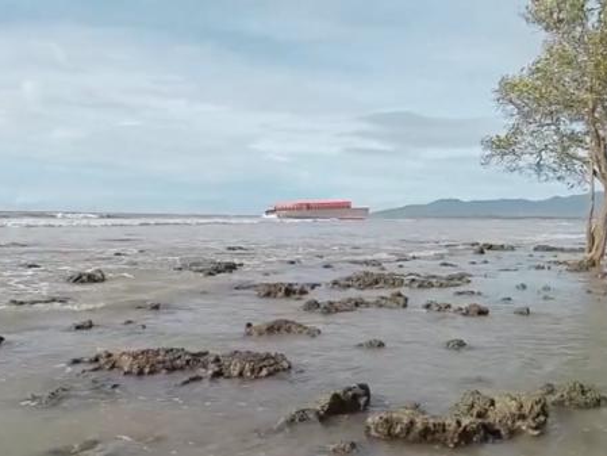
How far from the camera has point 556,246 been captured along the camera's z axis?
4407 centimetres

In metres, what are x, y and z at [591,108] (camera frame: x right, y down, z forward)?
(10.43, -4.31, 24.60)

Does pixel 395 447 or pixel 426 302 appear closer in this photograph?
pixel 395 447

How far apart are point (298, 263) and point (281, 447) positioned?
23435mm

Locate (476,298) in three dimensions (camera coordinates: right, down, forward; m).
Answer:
(4.57, 1.86, 17.98)

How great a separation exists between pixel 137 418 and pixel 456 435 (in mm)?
3342

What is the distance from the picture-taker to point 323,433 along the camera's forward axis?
6806 mm

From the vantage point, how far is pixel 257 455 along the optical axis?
627cm

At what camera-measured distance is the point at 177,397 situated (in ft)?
27.0

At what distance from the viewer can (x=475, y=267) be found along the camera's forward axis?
93.2 ft

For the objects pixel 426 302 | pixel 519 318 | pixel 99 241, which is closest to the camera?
pixel 519 318

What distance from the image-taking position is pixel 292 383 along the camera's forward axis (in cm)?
883

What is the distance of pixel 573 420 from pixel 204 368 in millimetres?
4814

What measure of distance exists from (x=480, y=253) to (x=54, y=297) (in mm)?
25731

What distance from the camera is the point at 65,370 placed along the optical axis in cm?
950

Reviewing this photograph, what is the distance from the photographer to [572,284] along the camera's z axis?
2111cm

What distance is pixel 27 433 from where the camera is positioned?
6878 mm

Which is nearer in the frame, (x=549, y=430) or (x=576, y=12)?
(x=549, y=430)

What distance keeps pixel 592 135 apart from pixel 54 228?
167 feet

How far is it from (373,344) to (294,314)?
13.0 feet

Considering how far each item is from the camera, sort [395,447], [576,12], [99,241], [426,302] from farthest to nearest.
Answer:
[99,241] → [576,12] → [426,302] → [395,447]

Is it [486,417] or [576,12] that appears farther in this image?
[576,12]

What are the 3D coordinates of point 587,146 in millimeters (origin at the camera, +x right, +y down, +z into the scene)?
(11206, -3201, 26821)
